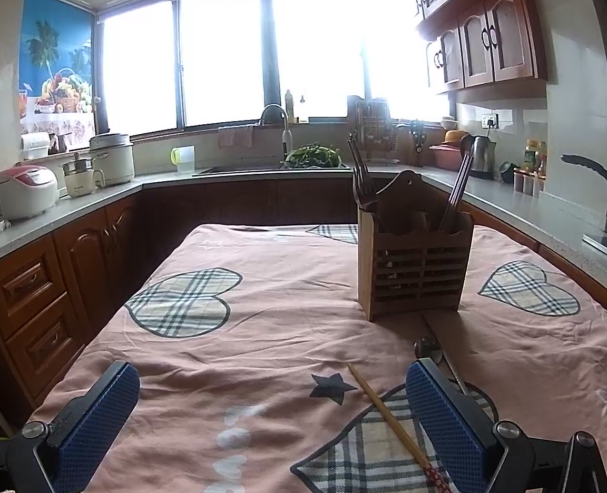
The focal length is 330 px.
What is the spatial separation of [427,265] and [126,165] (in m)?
1.757

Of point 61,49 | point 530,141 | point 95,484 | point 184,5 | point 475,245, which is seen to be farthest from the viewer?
point 184,5

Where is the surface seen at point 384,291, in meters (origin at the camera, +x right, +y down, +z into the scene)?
(0.105, 0.056, 0.405)

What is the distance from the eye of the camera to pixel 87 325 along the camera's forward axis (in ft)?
3.485

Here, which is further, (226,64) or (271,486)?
(226,64)

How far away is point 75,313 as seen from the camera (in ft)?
3.276

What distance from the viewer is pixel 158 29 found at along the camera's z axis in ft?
6.249

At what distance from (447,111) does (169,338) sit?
94.07 inches

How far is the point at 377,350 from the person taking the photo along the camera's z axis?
35.2cm

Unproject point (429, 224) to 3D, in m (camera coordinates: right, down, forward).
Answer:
(0.156, -0.029, 0.383)

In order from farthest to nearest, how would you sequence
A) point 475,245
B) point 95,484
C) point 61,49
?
point 61,49 → point 475,245 → point 95,484

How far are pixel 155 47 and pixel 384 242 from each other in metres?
2.491

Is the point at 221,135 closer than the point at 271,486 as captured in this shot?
No

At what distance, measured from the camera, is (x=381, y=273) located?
1.298 feet

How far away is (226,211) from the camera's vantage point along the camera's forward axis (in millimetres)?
1600

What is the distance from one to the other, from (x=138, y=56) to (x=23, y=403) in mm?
2419

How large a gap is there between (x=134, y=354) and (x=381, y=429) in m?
0.280

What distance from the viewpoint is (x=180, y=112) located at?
211.5 centimetres

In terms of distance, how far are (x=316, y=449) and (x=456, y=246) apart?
303mm

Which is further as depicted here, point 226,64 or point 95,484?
point 226,64

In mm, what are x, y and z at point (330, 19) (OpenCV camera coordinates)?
(240, -1640, 1934)

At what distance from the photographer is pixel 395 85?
2.073 m

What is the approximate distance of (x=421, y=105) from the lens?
2097mm
